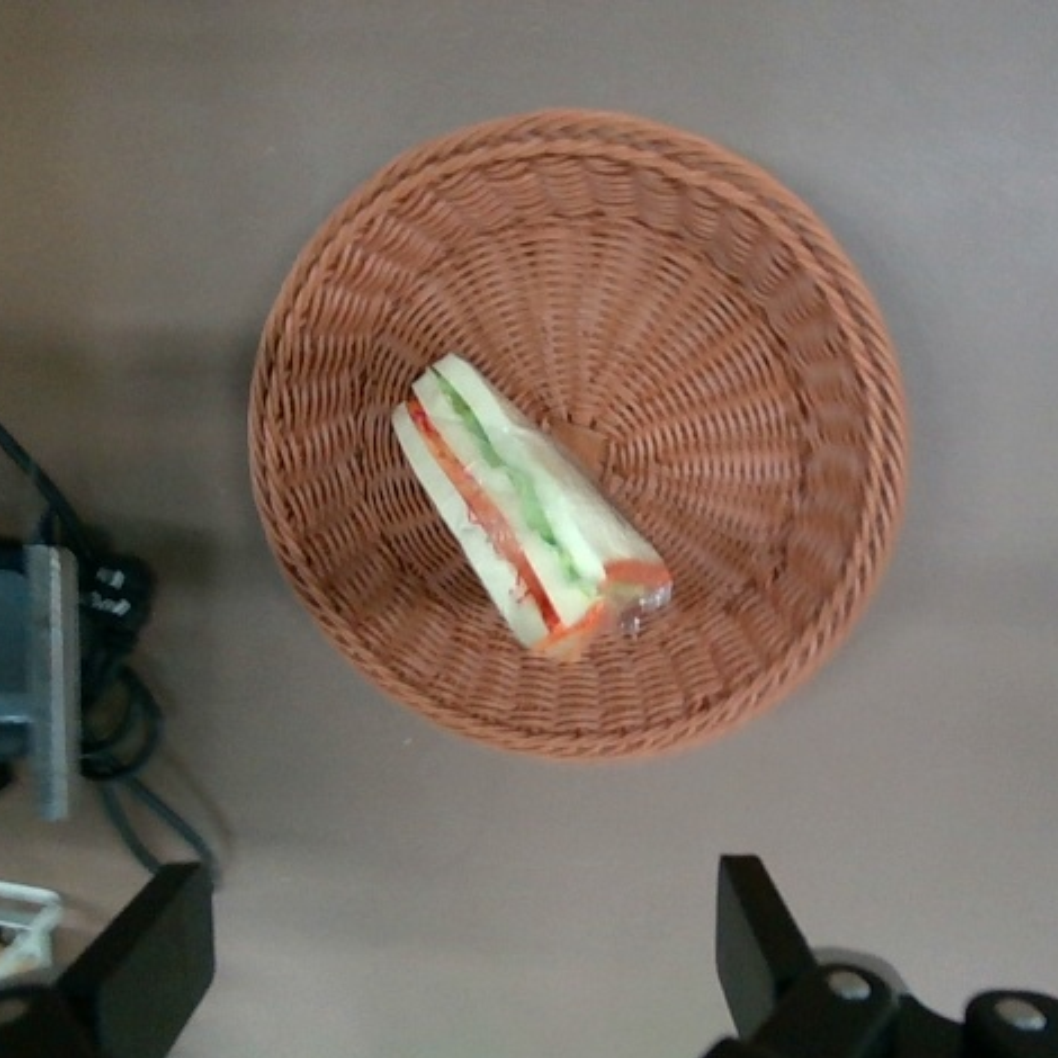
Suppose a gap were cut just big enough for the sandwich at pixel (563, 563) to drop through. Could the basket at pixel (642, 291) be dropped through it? No
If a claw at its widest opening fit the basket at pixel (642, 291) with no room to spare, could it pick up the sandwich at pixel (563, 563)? Yes
